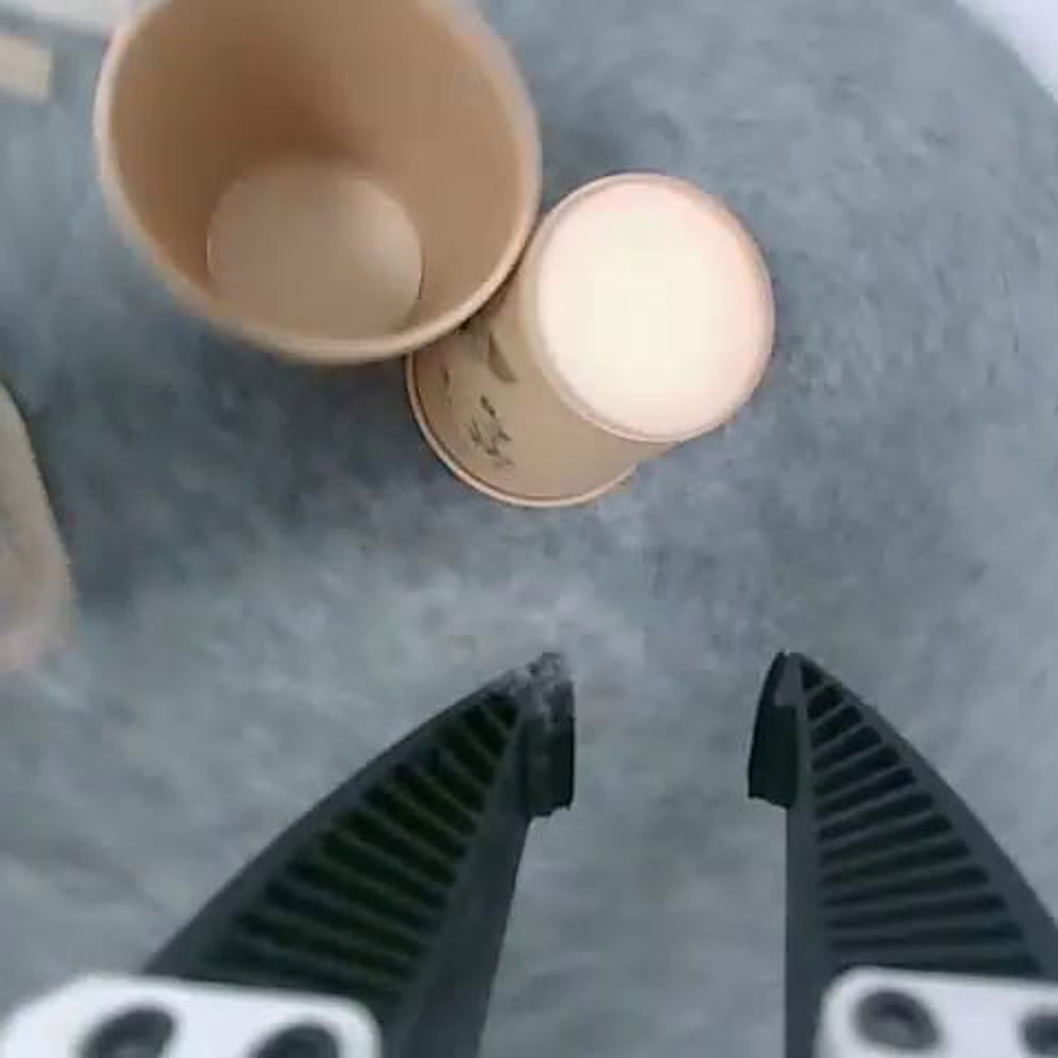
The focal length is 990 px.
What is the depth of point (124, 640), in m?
0.242
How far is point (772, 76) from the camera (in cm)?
30.7
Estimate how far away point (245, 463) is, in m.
0.252
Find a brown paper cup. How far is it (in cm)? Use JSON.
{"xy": [318, 166], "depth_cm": 25.8}
